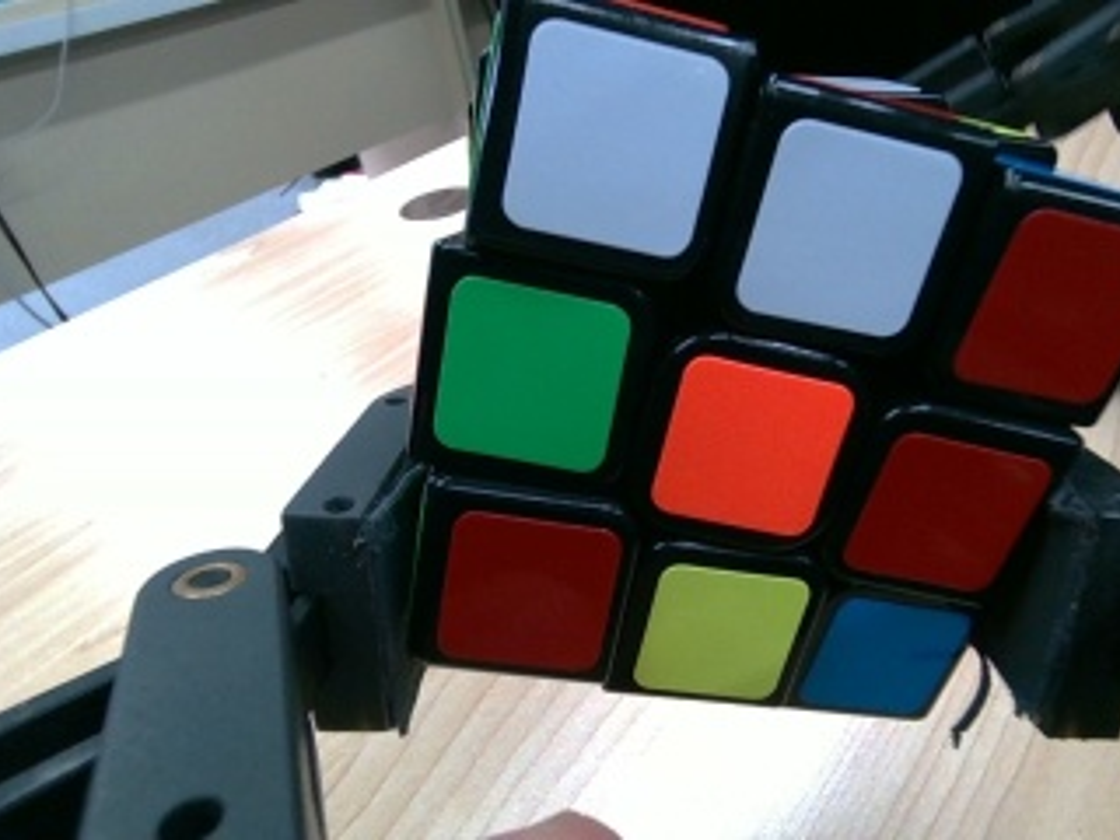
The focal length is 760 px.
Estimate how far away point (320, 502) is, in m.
0.075
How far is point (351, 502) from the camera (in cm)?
7.5
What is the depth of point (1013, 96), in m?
0.194
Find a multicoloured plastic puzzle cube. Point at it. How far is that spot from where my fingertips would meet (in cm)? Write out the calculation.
Where the fingertips would meet: at (672, 470), depth: about 11.4 cm
Multicoloured plastic puzzle cube: at (761, 383), depth: about 7.3 cm
Forward = object depth - fingertip depth = 7.3 - 11.4 = -4.1 cm
Right of the fingertips: about 0.5 cm
Down from the fingertips: about -1.1 cm
Total distance = sqrt(forward^2 + right^2 + down^2) = sqrt((-4.1)^2 + 0.5^2 + (-1.1)^2) = 4.3 cm
